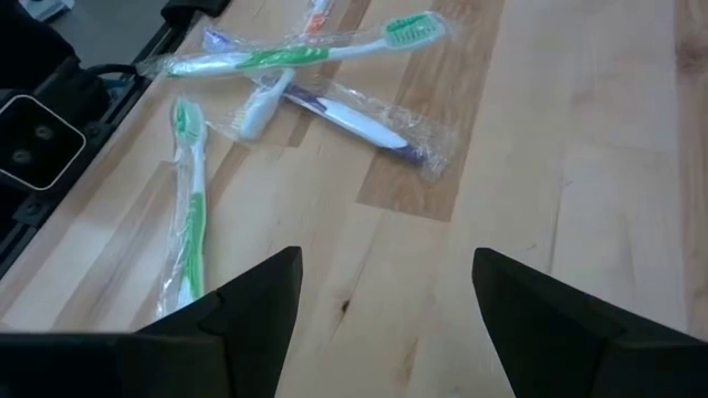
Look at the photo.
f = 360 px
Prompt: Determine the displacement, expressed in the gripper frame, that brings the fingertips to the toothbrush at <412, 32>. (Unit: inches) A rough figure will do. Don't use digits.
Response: One inch right / three inches up / four inches forward.

